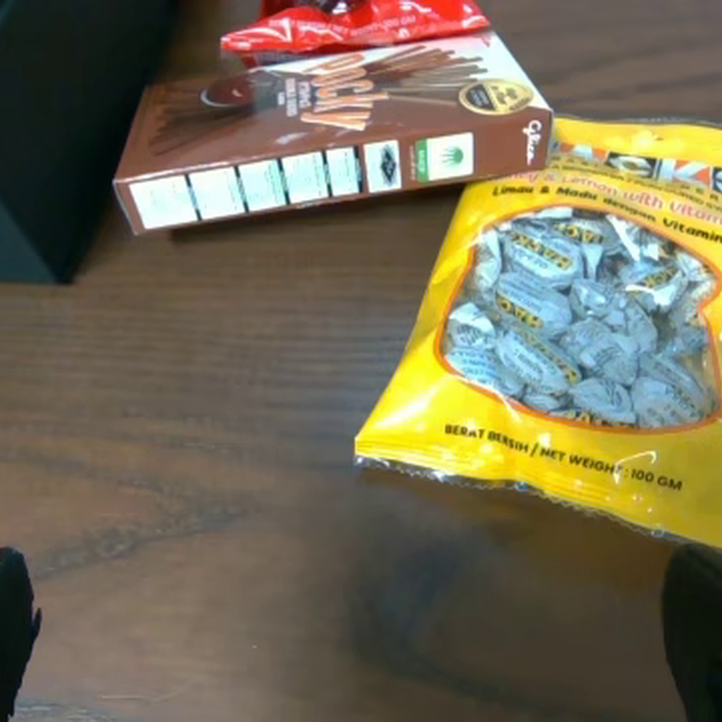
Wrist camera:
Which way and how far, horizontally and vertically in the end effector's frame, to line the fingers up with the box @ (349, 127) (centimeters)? Aligning the claw with the box @ (349, 127) in the gripper frame takes 0.3 centimeters right and 5.1 centimeters up.
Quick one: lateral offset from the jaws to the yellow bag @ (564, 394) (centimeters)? I need to move sideways to line up with the yellow bag @ (564, 394), and the move is 6.2 centimeters right.
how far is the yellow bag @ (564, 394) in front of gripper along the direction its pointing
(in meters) The yellow bag @ (564, 394) lies ahead of the gripper tips, along the gripper axis, by 0.087 meters.
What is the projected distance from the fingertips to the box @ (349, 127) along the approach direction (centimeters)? The approach-axis offset between the TCP and the box @ (349, 127) is 15.9 centimeters.
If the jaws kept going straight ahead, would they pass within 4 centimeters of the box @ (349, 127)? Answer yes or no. no
